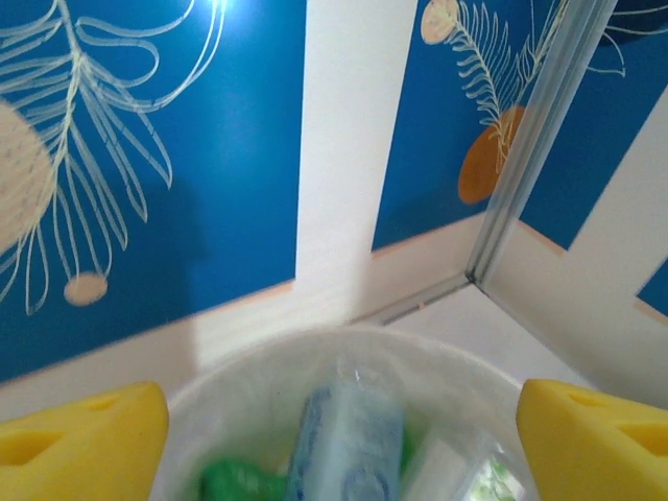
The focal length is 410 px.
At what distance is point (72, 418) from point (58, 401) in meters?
0.47

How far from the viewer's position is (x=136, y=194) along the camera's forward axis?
0.36m

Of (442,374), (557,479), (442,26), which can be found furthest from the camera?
(442,26)

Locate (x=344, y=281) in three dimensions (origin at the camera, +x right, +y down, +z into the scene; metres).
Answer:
(0.015, 0.046, 0.606)

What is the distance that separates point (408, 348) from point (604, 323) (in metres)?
0.51

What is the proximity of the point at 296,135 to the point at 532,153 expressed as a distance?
413 mm

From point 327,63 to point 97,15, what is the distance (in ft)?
0.62

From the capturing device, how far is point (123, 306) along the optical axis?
42.0 centimetres

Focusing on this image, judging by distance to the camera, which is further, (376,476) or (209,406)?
(209,406)

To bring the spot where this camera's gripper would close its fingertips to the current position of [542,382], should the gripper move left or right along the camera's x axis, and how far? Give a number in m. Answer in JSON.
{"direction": "right", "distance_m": 0.042}

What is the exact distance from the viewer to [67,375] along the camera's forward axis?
43.0 cm

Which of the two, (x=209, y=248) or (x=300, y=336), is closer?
(x=300, y=336)

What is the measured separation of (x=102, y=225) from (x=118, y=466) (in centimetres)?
33.2

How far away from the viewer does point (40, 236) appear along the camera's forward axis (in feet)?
1.10

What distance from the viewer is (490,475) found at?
0.23 meters

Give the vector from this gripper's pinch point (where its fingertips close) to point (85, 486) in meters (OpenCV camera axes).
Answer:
(-0.042, 0.004, -0.027)

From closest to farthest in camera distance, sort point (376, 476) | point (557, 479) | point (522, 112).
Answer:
point (557, 479) → point (376, 476) → point (522, 112)

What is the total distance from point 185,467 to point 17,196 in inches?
9.29

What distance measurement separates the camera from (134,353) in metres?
0.47

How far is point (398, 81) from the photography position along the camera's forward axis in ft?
1.45

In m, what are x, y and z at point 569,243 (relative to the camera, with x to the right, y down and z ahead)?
(0.369, -0.010, 0.641)

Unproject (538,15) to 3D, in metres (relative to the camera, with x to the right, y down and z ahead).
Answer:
(0.248, -0.287, 0.496)

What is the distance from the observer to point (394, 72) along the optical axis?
430 millimetres

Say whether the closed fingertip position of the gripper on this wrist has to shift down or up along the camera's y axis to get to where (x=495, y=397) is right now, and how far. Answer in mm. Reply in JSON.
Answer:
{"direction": "down", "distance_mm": 58}

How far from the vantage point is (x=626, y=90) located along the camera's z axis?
51.9 cm

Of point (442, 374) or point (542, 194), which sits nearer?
point (442, 374)

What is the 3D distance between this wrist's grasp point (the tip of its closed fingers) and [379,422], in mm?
158
